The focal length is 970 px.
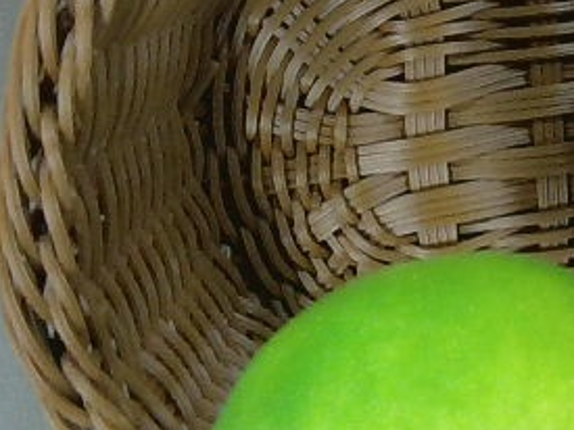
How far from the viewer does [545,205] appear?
0.264 meters

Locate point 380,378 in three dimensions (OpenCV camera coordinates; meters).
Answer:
(0.013, 0.022, 0.134)

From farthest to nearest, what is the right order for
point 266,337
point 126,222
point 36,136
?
point 266,337
point 126,222
point 36,136

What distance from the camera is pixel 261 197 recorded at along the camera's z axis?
0.856ft

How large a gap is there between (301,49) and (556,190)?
80 mm

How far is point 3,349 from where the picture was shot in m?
0.281

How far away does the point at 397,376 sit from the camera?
13.3 cm

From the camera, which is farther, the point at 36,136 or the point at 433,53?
the point at 433,53

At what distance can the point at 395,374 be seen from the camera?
0.134 meters

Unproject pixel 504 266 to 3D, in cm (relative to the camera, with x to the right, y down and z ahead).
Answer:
(3.5, 0.8, 15.6)

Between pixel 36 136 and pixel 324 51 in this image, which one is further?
pixel 324 51

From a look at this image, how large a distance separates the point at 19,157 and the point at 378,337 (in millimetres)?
90

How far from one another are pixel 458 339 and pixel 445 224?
0.130 meters

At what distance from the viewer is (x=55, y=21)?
18.8cm

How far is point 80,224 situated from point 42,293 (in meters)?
0.015

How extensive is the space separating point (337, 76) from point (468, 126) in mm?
38

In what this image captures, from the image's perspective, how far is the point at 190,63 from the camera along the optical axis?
0.244 metres

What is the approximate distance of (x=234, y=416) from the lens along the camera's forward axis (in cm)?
14.8

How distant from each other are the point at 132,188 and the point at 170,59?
1.27 inches

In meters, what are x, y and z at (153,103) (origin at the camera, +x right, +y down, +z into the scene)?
(-0.031, -0.026, 0.231)

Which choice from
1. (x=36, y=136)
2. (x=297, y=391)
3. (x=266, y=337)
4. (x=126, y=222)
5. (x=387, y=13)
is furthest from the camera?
(x=266, y=337)

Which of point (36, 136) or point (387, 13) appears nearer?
point (36, 136)

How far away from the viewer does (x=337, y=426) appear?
0.131 meters
